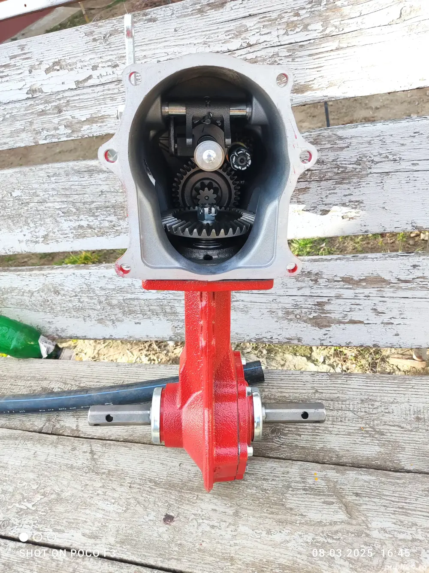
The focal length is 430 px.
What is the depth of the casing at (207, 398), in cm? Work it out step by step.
Edge pixels: (207, 281), (207, 490)
Actual size ~ 26.0 cm
Size in the image = 490 - 281 = 209 px
Distance from the camera = focal length * actual size / size in the image = 430 * 26.0 / 209 = 53.5 cm
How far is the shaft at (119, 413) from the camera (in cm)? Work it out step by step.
Edge pixels: (87, 416), (150, 415)
Actual size ~ 8.1 cm
Size in the image = sqrt((150 - 87)**2 + (416 - 415)**2) = 63 px
Distance from the camera = focal length * actual size / size in the image = 430 * 8.1 / 63 = 55.3 cm
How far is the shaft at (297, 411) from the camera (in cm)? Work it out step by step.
Edge pixels: (263, 413), (325, 413)
Actual size ~ 8.1 cm
Size in the image = 325 - 263 = 62 px
Distance from the camera = focal length * actual size / size in the image = 430 * 8.1 / 62 = 56.2 cm
